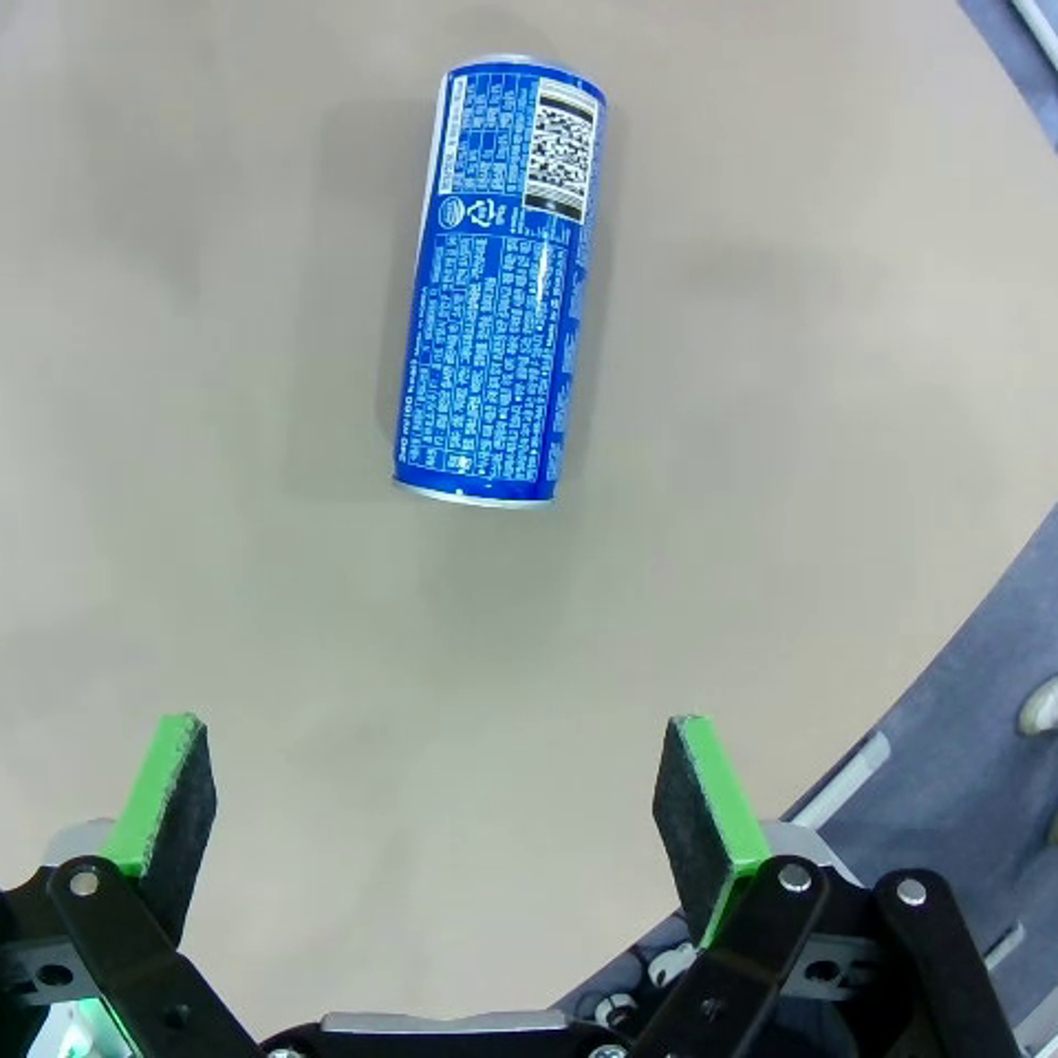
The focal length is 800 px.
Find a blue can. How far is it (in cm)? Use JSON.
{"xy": [516, 144], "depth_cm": 20.8}
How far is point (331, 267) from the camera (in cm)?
26.1
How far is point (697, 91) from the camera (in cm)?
25.9
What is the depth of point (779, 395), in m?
0.29
